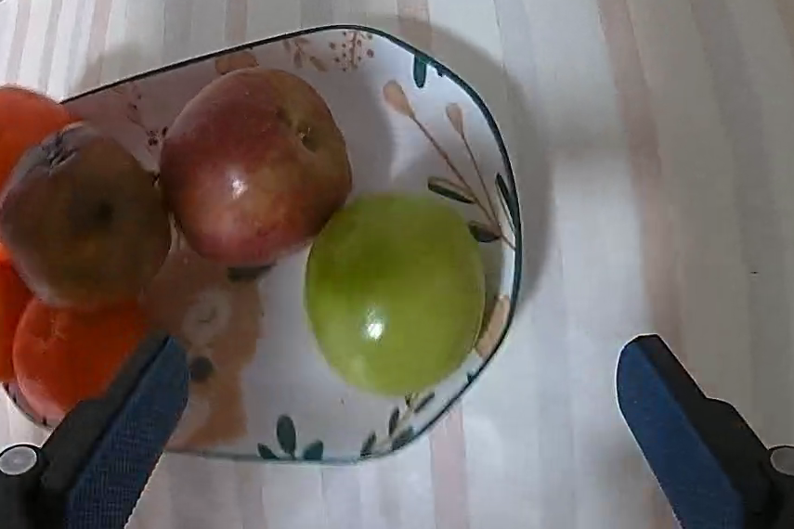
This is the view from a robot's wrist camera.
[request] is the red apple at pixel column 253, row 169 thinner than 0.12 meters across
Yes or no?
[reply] yes
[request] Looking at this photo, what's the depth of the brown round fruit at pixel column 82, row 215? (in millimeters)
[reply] 158 millimeters
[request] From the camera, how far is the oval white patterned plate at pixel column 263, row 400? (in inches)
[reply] 8.1 inches
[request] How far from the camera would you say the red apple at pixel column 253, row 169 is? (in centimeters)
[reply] 17.0 centimeters
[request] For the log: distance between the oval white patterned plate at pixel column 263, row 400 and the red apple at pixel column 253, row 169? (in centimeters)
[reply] 9.6 centimeters
